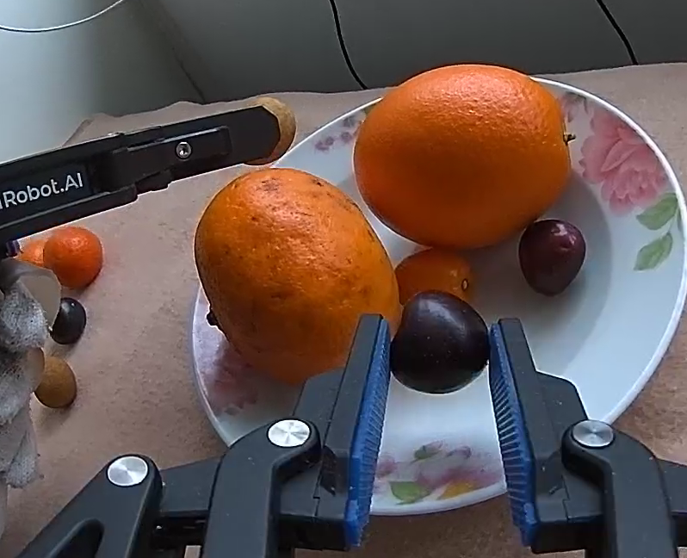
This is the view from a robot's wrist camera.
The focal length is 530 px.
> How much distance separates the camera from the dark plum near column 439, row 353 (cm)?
11.2
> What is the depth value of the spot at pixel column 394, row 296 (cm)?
15.6
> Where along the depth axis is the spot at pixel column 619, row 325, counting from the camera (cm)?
13.3
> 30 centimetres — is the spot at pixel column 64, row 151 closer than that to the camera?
yes
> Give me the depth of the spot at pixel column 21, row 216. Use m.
0.109
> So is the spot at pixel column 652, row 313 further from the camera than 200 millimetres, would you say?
no
